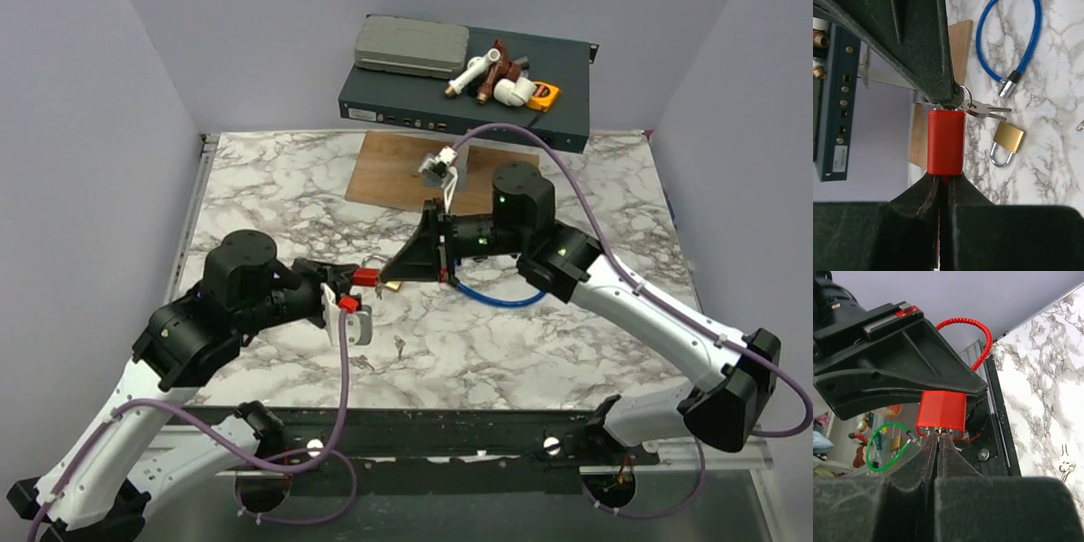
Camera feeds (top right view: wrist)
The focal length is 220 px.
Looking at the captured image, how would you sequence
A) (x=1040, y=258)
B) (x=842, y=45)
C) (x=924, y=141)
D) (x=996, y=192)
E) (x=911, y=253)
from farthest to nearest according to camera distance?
(x=924, y=141), (x=996, y=192), (x=842, y=45), (x=911, y=253), (x=1040, y=258)

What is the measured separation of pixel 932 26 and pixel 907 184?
75.0 centimetres

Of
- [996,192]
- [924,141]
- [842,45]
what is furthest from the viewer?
[924,141]

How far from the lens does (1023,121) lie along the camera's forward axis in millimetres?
462

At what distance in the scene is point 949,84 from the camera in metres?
0.110

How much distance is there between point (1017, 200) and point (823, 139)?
401 millimetres

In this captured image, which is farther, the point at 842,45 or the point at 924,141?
the point at 924,141

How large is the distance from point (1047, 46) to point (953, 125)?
1.369 feet

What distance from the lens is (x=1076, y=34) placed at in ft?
1.275

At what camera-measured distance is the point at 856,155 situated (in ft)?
2.300

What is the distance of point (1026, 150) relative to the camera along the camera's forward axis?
1.484ft

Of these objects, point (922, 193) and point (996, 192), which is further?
point (996, 192)

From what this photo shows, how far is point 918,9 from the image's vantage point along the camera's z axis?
0.352 ft

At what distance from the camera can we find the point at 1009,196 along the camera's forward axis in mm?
479

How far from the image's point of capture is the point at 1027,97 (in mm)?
458

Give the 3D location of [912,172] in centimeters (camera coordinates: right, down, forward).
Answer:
(-12.9, 13.2, 79.1)

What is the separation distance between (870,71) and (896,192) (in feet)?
1.407

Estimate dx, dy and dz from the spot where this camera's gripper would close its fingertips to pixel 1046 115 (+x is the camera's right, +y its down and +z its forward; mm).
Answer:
(192, -60, 275)

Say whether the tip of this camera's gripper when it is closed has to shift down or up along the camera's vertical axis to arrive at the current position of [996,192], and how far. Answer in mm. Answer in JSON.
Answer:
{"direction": "down", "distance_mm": 112}

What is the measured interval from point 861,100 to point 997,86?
0.437m

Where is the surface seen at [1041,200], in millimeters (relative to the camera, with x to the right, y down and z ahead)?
(182, 126, 422)

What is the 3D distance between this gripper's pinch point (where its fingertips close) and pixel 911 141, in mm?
645

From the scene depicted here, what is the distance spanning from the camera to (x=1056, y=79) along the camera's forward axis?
16.27 inches

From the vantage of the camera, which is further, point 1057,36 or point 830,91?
point 1057,36

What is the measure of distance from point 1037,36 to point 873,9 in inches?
16.60

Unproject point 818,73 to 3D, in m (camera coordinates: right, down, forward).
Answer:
(-0.236, -0.112, 0.408)

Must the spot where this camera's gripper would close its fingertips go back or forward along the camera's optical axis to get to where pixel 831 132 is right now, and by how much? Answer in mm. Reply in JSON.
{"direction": "forward", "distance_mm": 249}
